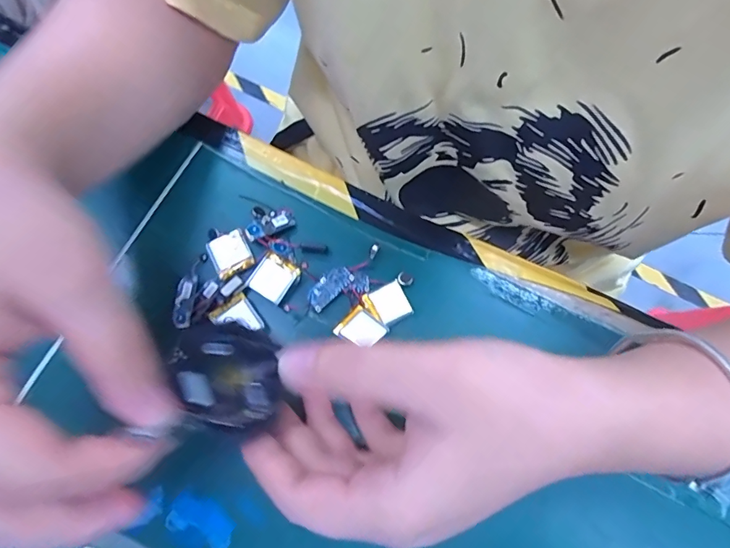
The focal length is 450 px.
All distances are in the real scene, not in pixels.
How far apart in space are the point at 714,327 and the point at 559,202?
0.092 metres

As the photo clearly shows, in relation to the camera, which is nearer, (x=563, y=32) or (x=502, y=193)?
(x=563, y=32)

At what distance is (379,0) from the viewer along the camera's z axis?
0.202 meters

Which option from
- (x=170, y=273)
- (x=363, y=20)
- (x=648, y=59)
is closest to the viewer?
(x=648, y=59)

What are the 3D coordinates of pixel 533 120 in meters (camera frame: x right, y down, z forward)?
(0.084, -0.077, 0.228)

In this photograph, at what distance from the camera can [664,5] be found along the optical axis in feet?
0.562

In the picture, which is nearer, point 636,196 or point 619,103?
point 619,103

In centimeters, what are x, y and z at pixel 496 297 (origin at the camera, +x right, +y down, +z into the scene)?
(7.4, 1.4, 25.8)

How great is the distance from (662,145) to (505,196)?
0.269 feet

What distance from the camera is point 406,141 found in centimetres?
25.9

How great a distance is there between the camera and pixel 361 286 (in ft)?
0.826

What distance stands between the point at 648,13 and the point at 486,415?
0.165m

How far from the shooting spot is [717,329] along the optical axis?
0.212 metres

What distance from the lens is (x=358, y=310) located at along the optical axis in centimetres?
24.0

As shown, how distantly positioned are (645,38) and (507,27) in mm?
54

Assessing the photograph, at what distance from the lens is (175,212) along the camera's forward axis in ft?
0.863

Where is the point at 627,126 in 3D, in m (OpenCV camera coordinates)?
(0.116, -0.066, 0.203)

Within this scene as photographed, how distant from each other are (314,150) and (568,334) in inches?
10.08

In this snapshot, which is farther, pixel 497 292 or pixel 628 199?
pixel 497 292

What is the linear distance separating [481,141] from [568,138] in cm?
4.4

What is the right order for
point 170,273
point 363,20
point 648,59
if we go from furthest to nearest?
1. point 170,273
2. point 363,20
3. point 648,59

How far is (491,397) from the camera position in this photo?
0.146m

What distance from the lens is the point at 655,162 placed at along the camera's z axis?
0.680 ft
